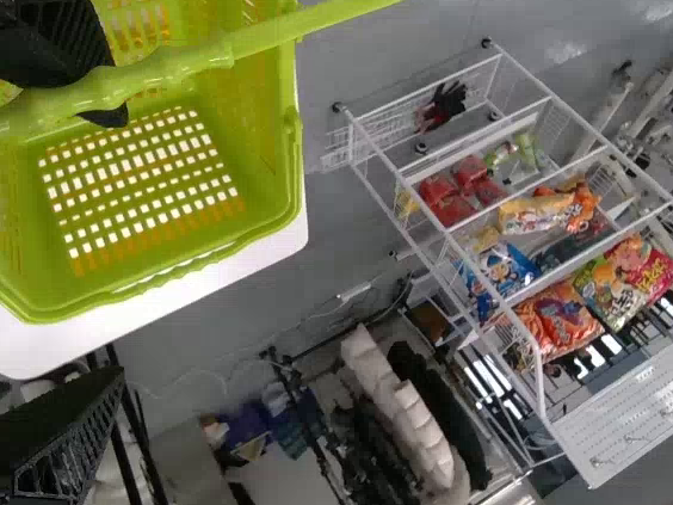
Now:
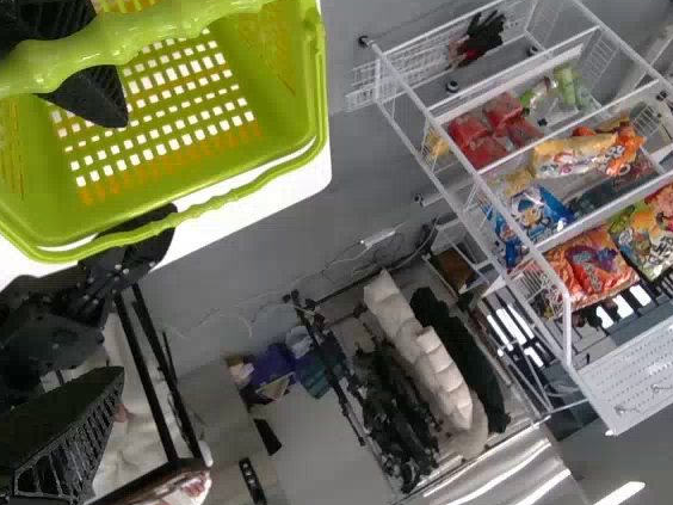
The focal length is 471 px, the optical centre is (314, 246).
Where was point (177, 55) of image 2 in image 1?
[167, 136]
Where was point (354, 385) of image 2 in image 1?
[333, 443]
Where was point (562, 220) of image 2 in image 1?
[529, 274]
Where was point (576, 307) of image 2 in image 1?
[547, 359]
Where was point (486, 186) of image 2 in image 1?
[455, 243]
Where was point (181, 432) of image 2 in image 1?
[153, 498]
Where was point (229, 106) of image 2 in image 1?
[214, 183]
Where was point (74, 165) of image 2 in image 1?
[68, 238]
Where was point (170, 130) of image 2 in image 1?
[159, 205]
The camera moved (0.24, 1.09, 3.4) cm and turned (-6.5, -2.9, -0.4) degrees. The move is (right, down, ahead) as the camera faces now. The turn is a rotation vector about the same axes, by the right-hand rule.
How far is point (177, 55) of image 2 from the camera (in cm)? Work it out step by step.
Match in image 1: (167, 136)
Lens distortion: small
Corrected for the turn = (167, 136) rotated by (6.5, 2.9, 0.4) degrees = (189, 79)
Shift in y = 79 − 55 = 24 px
Pixels from centre = 79 − 246 = -167 px
Depth = (focal length × move down − pixels from centre × move ahead) ÷ shift = (471 × 1.09 − (-167) × 3.4) ÷ 24 = (513.39 − (-567.8)) ÷ 24 = 1081.19 ÷ 24 = 45.0 cm
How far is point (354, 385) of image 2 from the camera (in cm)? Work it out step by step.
Match in image 1: (333, 443)
Lens distortion: small
Corrected for the turn = (333, 443) rotated by (6.5, 2.9, 0.4) degrees = (355, 384)
Shift in x = 355 − 354 = 1 px, too small to triangulate
Depth by eye ≈ 326.0 cm
